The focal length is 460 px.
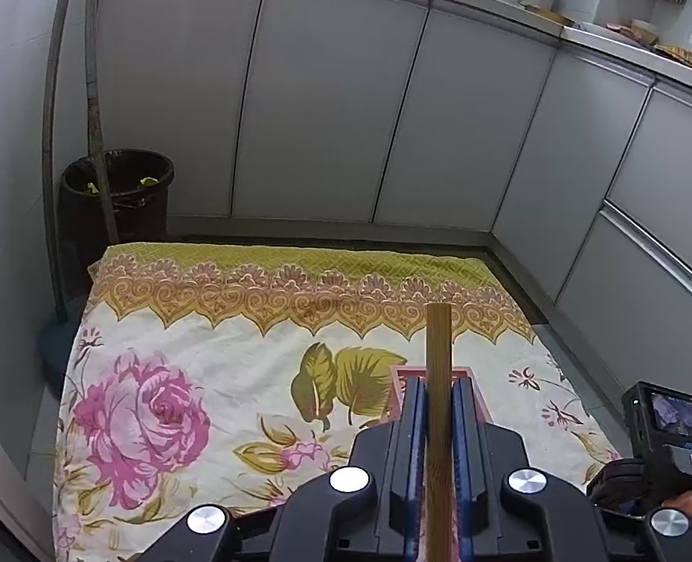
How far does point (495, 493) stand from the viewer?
0.075m

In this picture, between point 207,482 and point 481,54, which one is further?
point 481,54

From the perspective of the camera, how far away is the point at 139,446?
38.6cm

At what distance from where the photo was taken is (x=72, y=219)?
0.823m

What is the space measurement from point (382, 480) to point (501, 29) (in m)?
1.245

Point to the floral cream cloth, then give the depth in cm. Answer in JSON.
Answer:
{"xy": [204, 345], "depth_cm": 50.6}

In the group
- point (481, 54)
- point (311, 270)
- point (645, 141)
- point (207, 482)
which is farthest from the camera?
point (481, 54)

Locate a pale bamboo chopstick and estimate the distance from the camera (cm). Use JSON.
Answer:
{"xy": [439, 359], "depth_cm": 12.3}

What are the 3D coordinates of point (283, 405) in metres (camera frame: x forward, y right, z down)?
(0.465, -0.068, 0.128)

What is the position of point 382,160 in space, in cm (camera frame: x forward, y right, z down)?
(121.9, 9.4, -32.7)

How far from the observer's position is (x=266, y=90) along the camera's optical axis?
3.403ft

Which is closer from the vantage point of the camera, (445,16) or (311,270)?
(311,270)

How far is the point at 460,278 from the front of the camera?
2.352 ft

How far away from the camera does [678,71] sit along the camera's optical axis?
68.7 centimetres

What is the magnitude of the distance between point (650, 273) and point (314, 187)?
86.8cm

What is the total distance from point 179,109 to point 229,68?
0.155 m

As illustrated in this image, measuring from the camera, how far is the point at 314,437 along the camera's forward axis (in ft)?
1.439

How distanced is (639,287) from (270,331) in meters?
0.787

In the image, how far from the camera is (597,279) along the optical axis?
98.2 centimetres
